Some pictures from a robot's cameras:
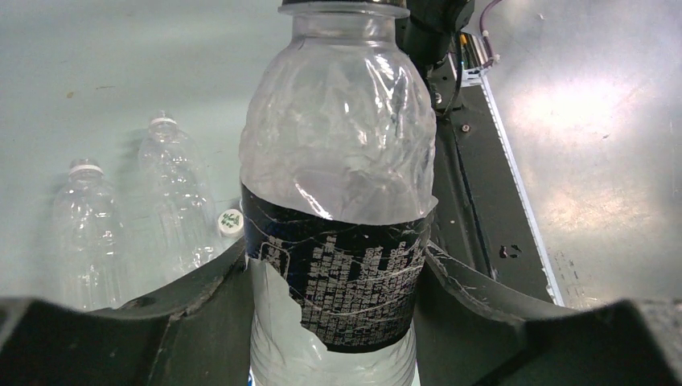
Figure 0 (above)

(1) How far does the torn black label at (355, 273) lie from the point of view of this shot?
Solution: 9.0 centimeters
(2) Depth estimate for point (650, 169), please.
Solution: 43.3 centimeters
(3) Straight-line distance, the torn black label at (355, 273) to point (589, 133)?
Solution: 49.6 centimeters
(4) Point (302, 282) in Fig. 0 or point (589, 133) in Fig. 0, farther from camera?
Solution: point (589, 133) in Fig. 0
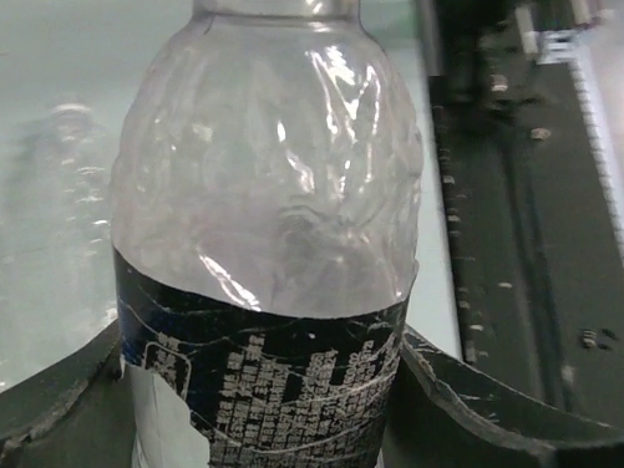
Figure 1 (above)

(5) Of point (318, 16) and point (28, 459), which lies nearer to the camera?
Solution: point (28, 459)
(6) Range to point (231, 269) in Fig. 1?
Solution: 7.9 centimeters
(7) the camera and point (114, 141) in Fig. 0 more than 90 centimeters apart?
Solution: no
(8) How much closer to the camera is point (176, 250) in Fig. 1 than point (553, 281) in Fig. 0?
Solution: 29.0 centimeters
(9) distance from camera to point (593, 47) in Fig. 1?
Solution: 47.7 centimeters
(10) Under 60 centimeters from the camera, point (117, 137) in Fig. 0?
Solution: yes
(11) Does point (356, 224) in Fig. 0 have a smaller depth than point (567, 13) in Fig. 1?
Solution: yes
